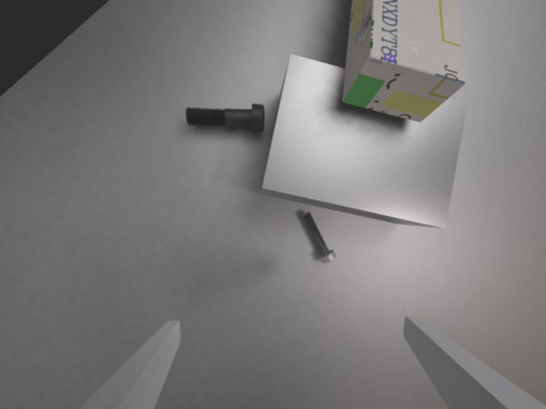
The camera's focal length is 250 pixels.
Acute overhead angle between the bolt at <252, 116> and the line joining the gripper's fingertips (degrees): 0
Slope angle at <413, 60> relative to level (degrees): 17
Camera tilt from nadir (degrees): 6
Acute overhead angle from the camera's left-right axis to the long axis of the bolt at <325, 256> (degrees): 64
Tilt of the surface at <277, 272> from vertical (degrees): 90
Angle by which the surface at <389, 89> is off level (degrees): 73
